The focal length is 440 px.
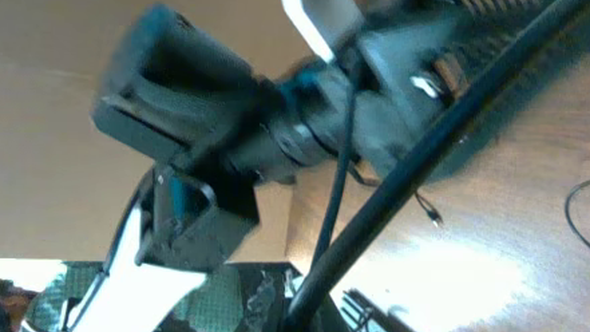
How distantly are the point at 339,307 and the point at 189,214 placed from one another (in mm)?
622

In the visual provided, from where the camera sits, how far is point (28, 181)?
0.942 meters

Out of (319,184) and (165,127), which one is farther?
(319,184)

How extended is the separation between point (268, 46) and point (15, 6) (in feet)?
1.796

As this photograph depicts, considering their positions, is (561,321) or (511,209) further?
(511,209)

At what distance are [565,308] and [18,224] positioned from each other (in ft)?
3.310

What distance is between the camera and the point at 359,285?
32.01 inches

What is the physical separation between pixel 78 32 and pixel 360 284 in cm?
78.3

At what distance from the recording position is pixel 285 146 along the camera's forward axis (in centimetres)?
23.4

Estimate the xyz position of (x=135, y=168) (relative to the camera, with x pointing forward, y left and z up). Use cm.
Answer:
(101.2, 36.9, -0.3)

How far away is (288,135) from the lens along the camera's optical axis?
23.0cm

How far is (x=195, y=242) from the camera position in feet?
0.881

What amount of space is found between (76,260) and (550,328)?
0.941 m

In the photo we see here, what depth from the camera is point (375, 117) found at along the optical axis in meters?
0.186

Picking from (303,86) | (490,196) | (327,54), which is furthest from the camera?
(490,196)

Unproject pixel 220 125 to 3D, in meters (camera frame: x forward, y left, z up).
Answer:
(0.222, 0.038, 0.021)

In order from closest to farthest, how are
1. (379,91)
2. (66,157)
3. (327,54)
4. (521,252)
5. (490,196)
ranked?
(379,91) < (327,54) < (521,252) < (490,196) < (66,157)

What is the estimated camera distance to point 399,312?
0.700 metres

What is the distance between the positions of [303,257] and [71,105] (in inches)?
24.76

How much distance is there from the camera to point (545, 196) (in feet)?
1.565

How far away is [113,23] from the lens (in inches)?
37.05

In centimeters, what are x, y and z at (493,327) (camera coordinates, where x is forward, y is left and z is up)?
(53.4, -23.9, -19.4)
